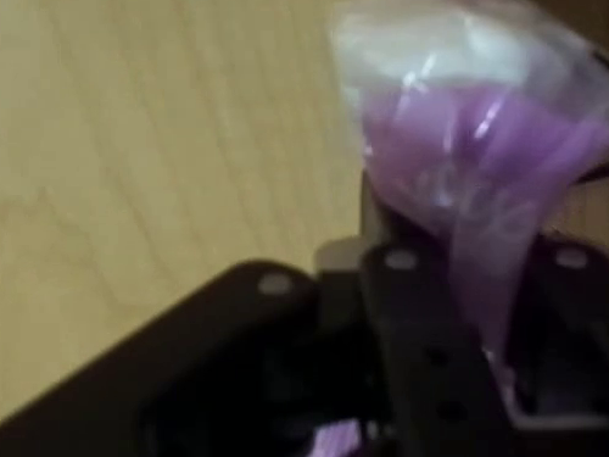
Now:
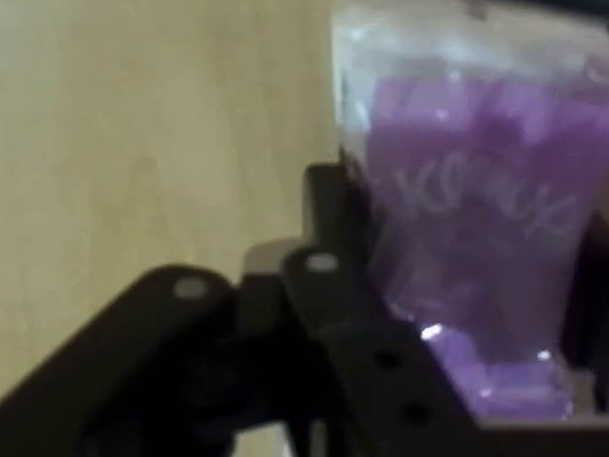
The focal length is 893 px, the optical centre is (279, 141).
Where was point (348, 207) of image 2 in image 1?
moved
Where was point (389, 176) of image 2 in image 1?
moved
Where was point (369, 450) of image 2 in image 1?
on the gripper
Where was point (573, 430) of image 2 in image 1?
on the gripper
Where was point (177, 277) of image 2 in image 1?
on the gripper
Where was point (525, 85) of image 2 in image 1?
moved
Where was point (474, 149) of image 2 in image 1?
moved
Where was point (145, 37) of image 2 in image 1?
out of view
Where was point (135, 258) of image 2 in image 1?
out of view
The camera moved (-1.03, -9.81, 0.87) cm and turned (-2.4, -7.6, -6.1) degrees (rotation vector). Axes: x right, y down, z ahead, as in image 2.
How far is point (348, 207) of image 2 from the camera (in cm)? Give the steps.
Match in image 1: it moved, so can't triangulate
Estimated depth ≈ 15.3 cm
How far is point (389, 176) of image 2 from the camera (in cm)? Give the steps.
Match in image 1: it moved, so can't triangulate
Estimated depth ≈ 14.5 cm
